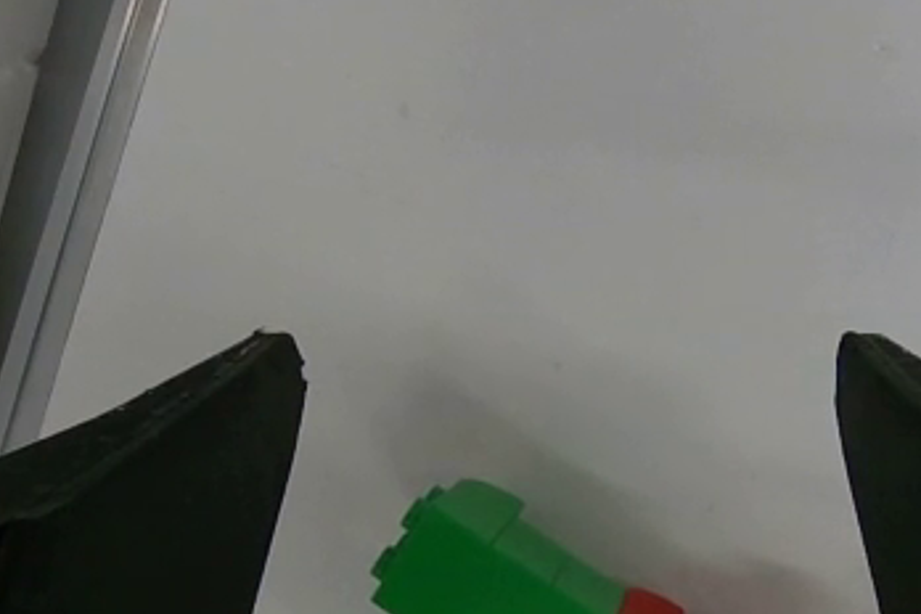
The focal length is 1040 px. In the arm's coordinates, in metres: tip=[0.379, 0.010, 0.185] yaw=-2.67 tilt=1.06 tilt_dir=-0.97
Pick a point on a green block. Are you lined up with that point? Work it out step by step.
Green block: at (472, 578)
Going straight down, the gripper lands at: (708, 379)
Gap right in the picture ≈ -0.059 m
Gap up in the picture ≈ -0.053 m
Picture right, in the arm's axes = (cos(yaw), sin(yaw)) = (cos(-2.67), sin(-2.67)) = (-0.891, -0.454)
Picture up, in the arm's axes = (-sin(yaw), cos(yaw)) = (0.454, -0.891)
Move = gap right · picture right + gap up · picture up = -0.059 · (-0.891, -0.454) + (-0.053) · (0.454, -0.891) = (0.029, 0.074) m
New position = tip + move = (0.379, 0.010) + (0.029, 0.074) = (0.408, 0.084) m
Distance to move = √(0.029² + 0.074²) = 0.079 m
Lined up (within 0.02 m)? 0.079 ≥ 0.02, so no
